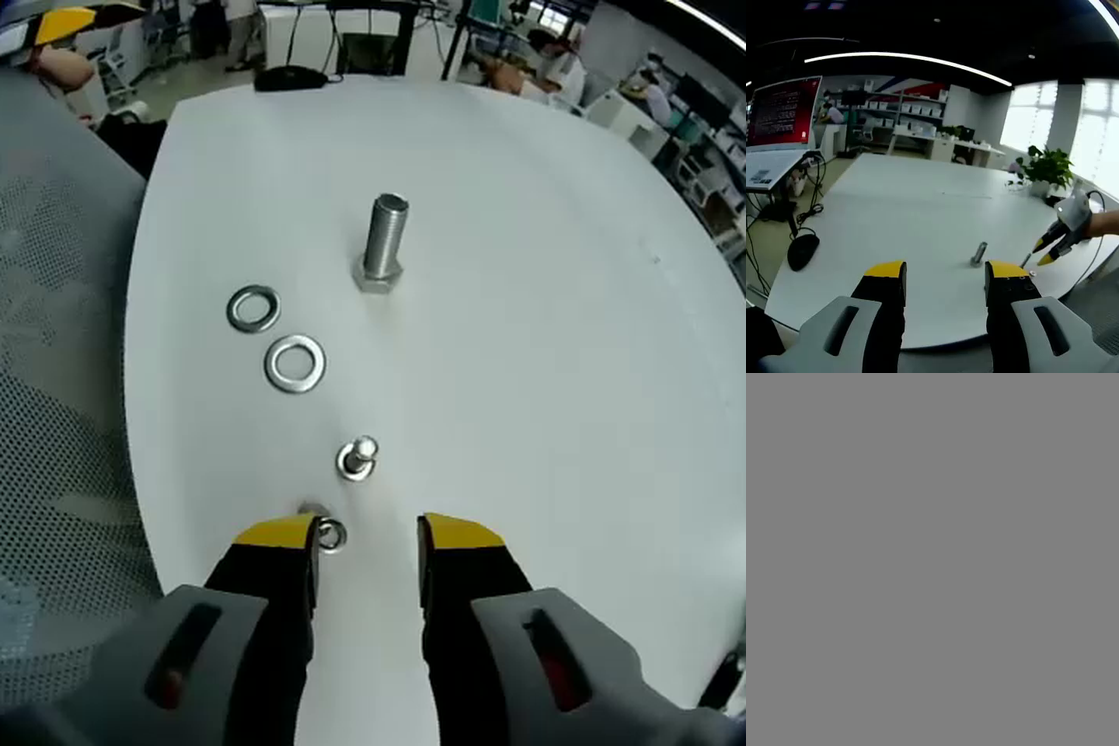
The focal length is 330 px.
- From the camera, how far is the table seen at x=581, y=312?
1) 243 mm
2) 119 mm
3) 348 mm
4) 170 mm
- 1
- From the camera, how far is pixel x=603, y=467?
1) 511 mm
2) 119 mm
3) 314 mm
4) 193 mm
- 4
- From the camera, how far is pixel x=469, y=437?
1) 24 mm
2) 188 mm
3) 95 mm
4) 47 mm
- 2
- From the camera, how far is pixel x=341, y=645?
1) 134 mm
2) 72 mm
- 1
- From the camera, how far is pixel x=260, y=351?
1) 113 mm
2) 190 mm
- 2
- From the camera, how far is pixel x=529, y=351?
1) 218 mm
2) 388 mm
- 1
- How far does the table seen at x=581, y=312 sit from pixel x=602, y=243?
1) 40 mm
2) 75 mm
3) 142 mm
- 3
